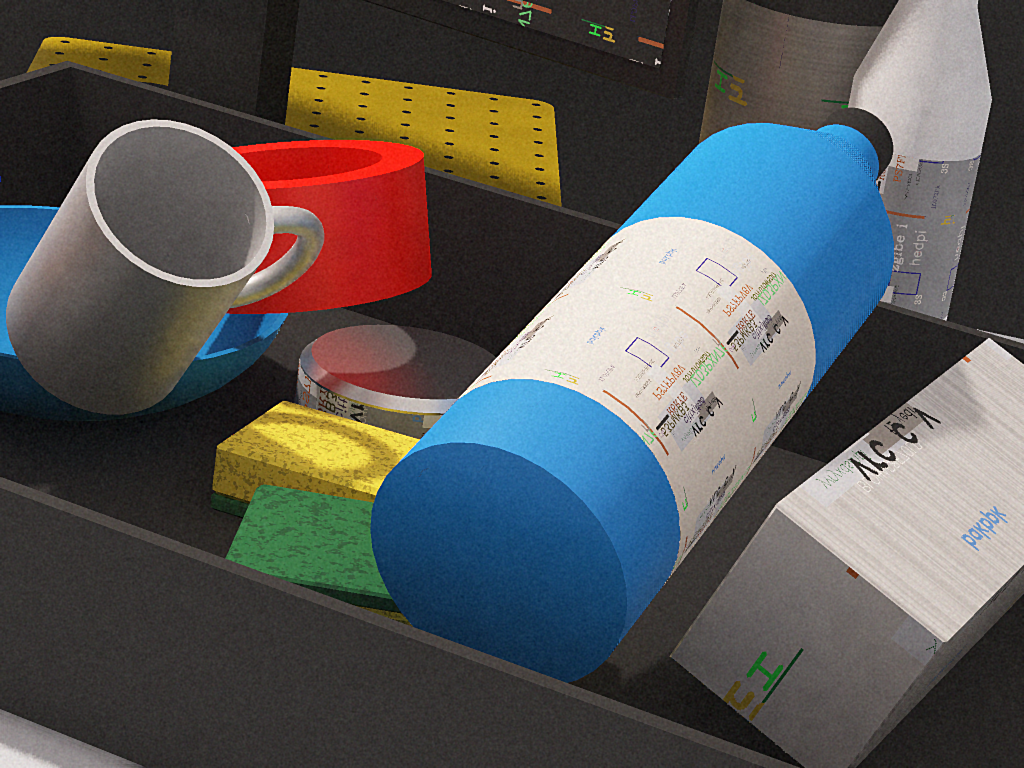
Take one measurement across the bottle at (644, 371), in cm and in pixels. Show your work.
Physical span ≈ 8.6 cm
Edge pixels: (552, 300), (759, 459)
Apparent span = √((759 - 552)² + (459 - 300)²) = 261 px
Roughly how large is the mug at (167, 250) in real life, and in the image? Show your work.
Physical span ≈ 11.2 cm
Edge pixels: (51, 393), (243, 158)
Apparent span = √((243 - 51)² + (393 - 158)²) = 303 px
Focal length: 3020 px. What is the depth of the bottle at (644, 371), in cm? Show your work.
Distance = focal length × physical span / apparent span = 3020 × 8.6 / 261 = 99.5 cm
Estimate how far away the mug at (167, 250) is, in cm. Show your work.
Distance = focal length × physical span / apparent span = 3020 × 11.2 / 303 = 111.6 cm
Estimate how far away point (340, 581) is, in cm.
98.3
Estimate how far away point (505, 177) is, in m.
1.555
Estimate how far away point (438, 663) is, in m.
0.878
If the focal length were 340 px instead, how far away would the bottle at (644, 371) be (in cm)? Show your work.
Distance = focal length × physical span / apparent span = 340 × 8.6 / 261 = 11.2 cm
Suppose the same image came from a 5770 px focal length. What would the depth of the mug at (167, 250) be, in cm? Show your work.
Distance = focal length × physical span / apparent span = 5770 × 11.2 / 303 = 213.3 cm
